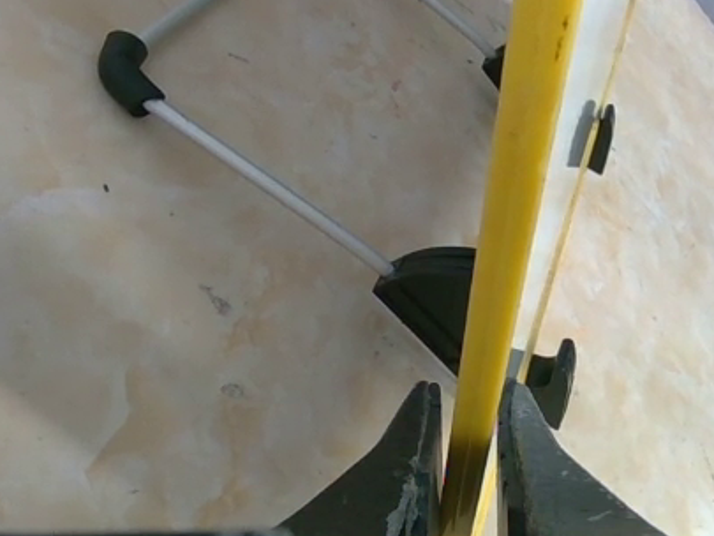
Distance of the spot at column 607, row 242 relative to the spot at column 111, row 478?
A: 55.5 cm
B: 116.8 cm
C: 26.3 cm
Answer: C
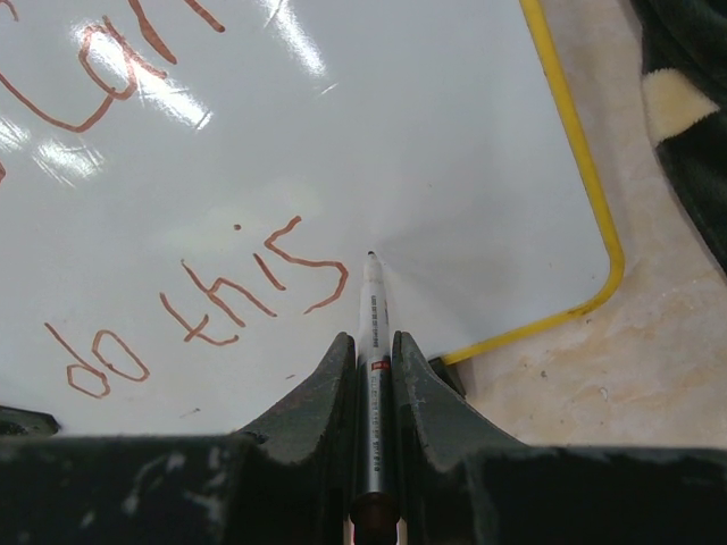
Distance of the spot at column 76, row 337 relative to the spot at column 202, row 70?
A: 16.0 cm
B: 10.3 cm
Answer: A
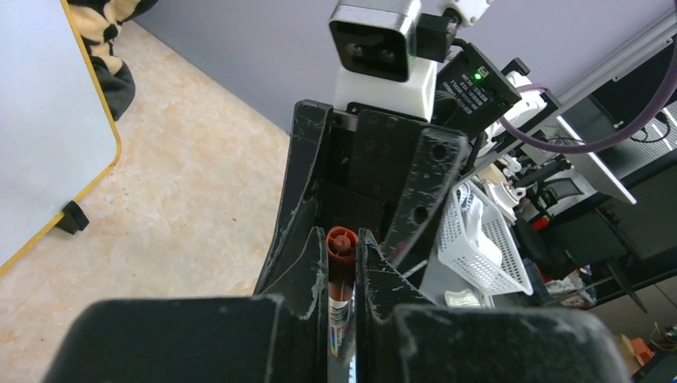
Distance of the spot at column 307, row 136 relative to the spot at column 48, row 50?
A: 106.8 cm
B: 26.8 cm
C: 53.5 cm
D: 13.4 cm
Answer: B
